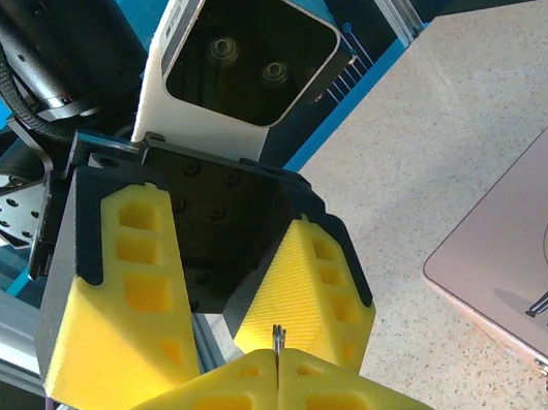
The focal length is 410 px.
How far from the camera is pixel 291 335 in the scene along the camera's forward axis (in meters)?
0.130

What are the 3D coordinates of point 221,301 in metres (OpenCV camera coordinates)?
(-0.023, 0.042, 0.173)

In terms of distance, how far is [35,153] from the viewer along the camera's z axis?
8.03 inches

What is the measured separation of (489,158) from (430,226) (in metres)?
0.107

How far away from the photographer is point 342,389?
0.232 feet

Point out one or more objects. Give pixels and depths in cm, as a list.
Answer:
- pink tin (519, 247): 29.1 cm

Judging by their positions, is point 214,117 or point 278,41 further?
point 214,117

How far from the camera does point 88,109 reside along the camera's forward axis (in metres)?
0.184

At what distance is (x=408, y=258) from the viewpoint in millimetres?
464

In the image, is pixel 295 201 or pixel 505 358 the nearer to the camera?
pixel 295 201

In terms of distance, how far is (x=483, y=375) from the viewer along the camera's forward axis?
33.2cm

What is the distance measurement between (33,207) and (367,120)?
0.604 m

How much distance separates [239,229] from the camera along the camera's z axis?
0.532 feet

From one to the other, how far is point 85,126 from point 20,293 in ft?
2.156

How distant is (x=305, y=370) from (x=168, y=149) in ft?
0.285

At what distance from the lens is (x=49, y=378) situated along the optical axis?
0.093 meters

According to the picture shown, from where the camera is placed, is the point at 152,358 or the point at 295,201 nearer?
the point at 152,358

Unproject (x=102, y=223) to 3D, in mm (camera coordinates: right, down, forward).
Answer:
(-42, 5, 99)
